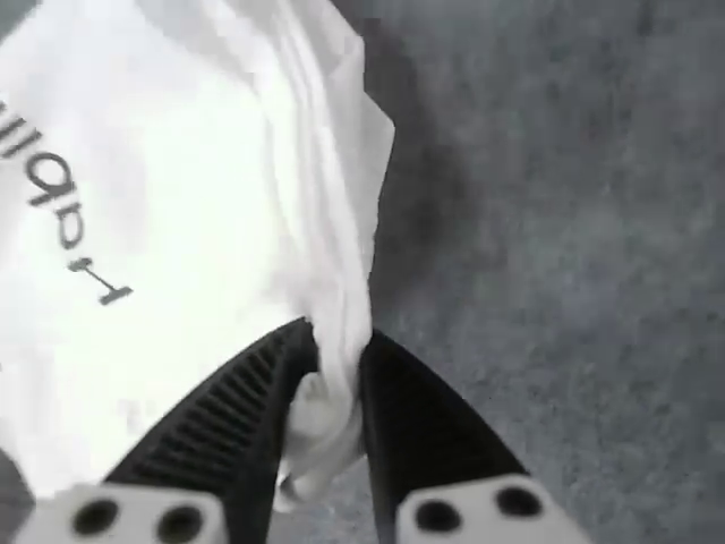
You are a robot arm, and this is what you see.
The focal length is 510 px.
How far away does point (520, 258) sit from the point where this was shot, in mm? 158
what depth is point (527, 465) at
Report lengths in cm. 18.2
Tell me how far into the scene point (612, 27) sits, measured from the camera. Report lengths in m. 0.134
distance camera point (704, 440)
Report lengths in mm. 173
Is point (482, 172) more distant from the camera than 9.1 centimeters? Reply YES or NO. YES
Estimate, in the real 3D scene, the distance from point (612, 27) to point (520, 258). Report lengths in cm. 6.6
